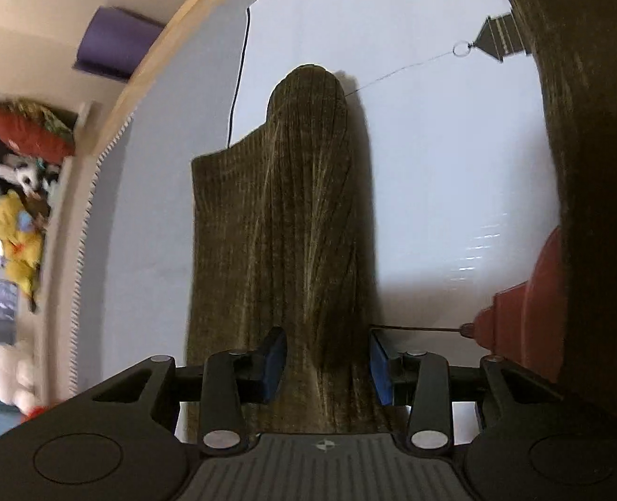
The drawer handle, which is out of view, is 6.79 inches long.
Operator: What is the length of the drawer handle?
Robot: The drawer handle is 6.79 inches long.
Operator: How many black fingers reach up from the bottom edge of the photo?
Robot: Two fingers
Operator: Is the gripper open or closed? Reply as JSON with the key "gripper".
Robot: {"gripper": "open"}
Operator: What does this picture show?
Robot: A black gripper reaches over a pale surface toward a folded, dark brownish ribbed cloth, with more dark fabric at the right and colourful soft toys in the background at the left.
Operator: Distance between the spot at (292, 240) and the spot at (424, 103) please
(Unit: cm) Tell me briefly.
Robot: They're about 8.4 centimeters apart.
